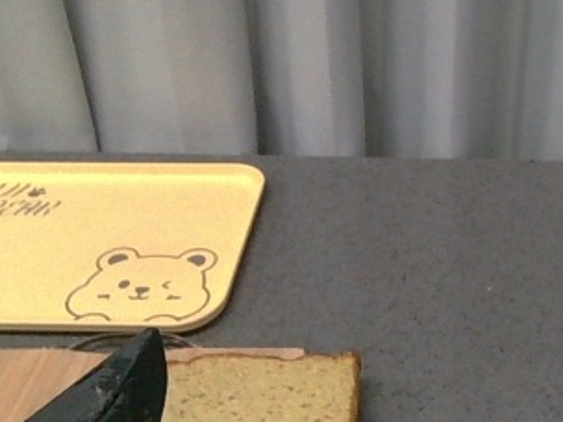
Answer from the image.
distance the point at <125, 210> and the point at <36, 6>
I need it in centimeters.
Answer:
20.3 cm
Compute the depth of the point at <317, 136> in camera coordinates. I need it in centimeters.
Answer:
75.1 cm
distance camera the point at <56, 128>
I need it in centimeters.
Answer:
78.3 cm
